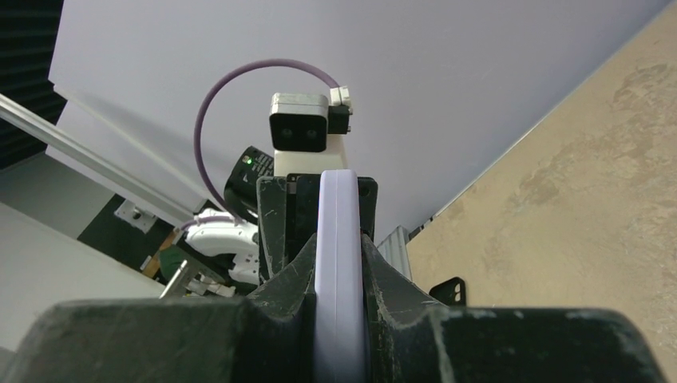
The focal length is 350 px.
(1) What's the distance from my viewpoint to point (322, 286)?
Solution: It's about 8.8 cm away.
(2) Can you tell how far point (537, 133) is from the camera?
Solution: The depth is 64.8 cm.
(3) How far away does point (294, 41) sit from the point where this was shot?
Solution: Estimated at 68.8 cm.
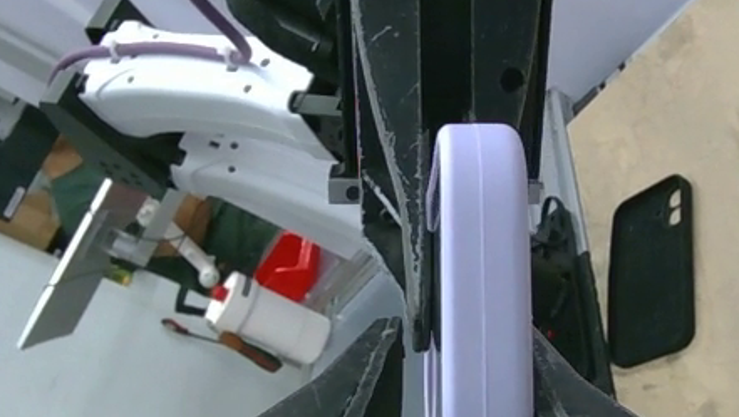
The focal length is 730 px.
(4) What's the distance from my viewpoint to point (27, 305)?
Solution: It's about 284.4 cm away.
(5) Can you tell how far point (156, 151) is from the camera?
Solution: The depth is 54.5 cm.
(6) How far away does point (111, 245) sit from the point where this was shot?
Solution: Estimated at 134.0 cm.
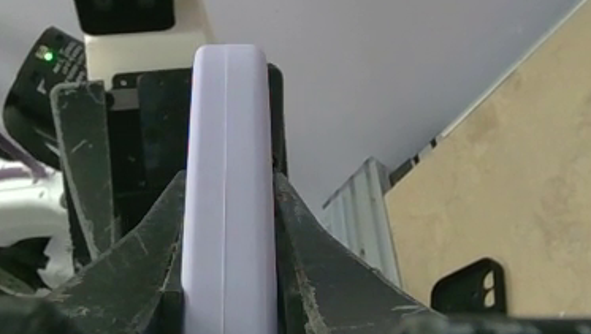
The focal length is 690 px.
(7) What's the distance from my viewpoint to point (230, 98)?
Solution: It's about 11.0 cm away.
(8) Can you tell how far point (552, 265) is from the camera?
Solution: The depth is 56.3 cm.
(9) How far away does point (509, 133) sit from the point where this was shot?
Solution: Estimated at 69.1 cm.
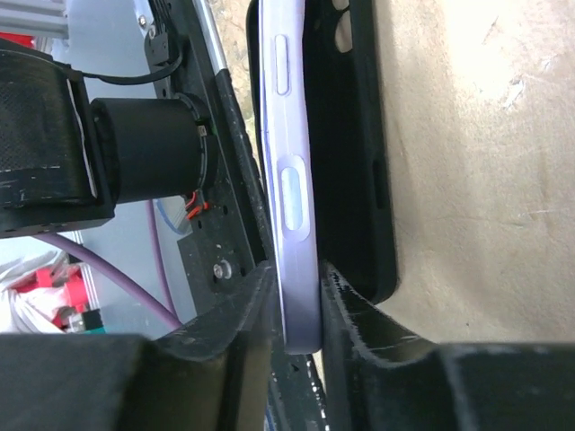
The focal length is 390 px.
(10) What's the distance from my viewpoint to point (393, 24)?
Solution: It's about 14.5 cm away.
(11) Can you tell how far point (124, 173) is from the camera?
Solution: The depth is 21.5 cm.
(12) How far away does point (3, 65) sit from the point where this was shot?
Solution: Estimated at 17.0 cm.
